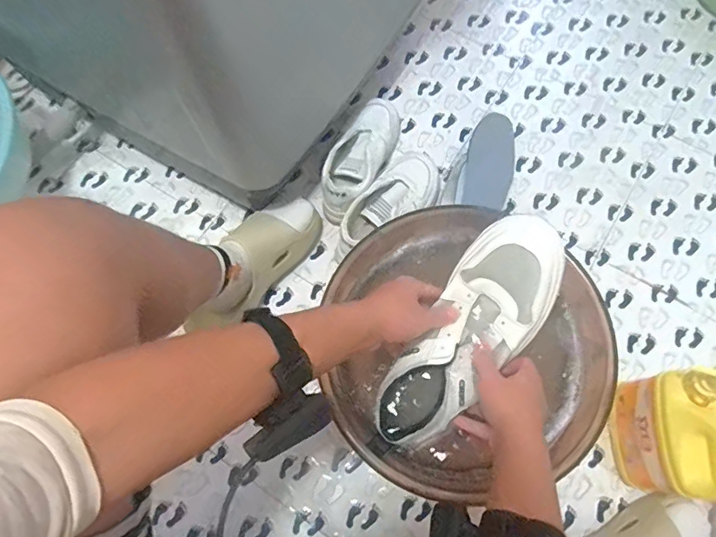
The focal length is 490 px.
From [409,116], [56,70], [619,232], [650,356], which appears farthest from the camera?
[56,70]

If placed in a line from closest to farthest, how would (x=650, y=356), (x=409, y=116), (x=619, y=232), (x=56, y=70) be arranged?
(x=650, y=356), (x=619, y=232), (x=409, y=116), (x=56, y=70)

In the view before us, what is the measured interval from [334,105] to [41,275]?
0.549 metres

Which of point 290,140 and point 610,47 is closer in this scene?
point 290,140

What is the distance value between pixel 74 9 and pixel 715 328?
50.05 inches

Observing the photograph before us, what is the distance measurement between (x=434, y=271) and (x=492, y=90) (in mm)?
483

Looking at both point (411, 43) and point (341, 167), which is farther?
point (411, 43)

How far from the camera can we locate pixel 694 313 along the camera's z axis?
773 mm

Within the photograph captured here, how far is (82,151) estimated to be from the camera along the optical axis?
36.21 inches

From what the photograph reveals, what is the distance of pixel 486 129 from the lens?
88.1 cm

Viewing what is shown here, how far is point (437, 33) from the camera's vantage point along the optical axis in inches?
38.55

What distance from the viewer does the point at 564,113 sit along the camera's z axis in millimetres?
904

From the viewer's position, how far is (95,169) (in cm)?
92.3

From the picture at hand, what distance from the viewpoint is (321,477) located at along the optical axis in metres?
0.732

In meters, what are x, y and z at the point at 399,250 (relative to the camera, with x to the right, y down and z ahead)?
(0.053, -0.022, 0.616)

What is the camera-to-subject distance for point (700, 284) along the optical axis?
786 millimetres

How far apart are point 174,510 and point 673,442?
66.7cm

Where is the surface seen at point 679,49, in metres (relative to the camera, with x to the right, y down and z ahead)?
(0.624, -0.424, 0.934)

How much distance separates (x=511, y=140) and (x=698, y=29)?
465mm

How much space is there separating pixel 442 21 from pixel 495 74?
163 mm

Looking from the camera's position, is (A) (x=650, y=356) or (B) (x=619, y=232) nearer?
(A) (x=650, y=356)

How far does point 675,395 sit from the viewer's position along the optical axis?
0.566m

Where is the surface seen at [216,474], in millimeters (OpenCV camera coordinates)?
(-209, 305, 736)
